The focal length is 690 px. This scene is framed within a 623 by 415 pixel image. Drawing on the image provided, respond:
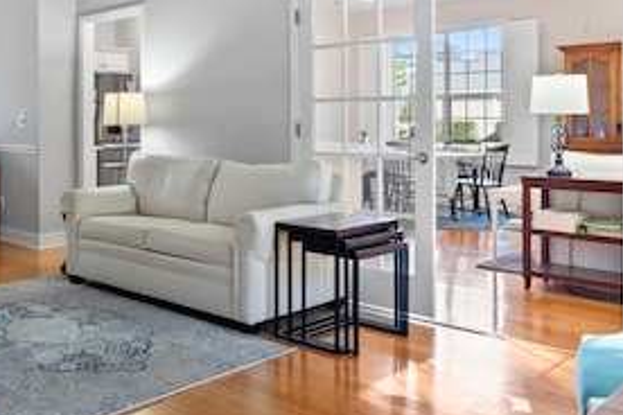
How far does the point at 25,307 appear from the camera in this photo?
13.4 ft

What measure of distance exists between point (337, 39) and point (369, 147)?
732mm

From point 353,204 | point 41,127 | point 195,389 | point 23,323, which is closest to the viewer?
point 195,389

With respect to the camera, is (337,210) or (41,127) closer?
(337,210)

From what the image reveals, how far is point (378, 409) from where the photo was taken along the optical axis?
10.2 ft

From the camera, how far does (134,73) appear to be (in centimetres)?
767

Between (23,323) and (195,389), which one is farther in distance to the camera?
(23,323)

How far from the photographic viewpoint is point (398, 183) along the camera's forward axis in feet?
14.6

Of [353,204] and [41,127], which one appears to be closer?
[353,204]

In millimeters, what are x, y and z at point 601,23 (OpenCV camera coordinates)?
(3211, -2153, 8606)

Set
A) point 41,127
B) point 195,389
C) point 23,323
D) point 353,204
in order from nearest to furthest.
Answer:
1. point 195,389
2. point 23,323
3. point 353,204
4. point 41,127

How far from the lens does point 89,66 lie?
6122mm

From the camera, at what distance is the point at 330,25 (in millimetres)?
4577

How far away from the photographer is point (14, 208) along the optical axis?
621cm

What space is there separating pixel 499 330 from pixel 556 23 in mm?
5720

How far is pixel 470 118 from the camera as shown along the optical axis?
31.0 feet

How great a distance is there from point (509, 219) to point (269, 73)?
4277mm

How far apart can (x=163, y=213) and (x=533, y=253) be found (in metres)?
2.69

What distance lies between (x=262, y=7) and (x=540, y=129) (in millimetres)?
5163

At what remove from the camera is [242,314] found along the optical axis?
3.91 metres

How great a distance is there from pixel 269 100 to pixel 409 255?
1373 millimetres

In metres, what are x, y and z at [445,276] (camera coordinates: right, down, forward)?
(0.93, 0.48, 5.57)

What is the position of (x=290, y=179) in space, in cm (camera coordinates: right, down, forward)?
(-15, -18, 438)
